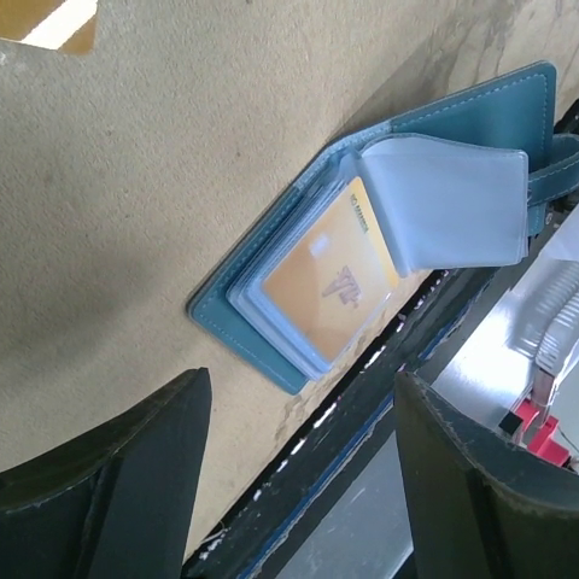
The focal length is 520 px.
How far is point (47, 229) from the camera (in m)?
0.125
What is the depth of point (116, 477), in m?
0.079
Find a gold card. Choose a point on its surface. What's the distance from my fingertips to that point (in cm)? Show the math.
Where the fingertips would meet: pixel (299, 379), depth: about 14.8 cm
Gold card: pixel (328, 286), depth: about 21.0 cm
Ahead = object depth - fingertip depth = 21.0 - 14.8 = 6.2 cm
Right of the fingertips: about 0.8 cm
Down from the fingertips: about -2.7 cm
Straight-line distance = sqrt(ahead^2 + right^2 + down^2) = sqrt(6.2^2 + 0.8^2 + (-2.7)^2) = 6.8 cm
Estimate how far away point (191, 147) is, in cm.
14.4
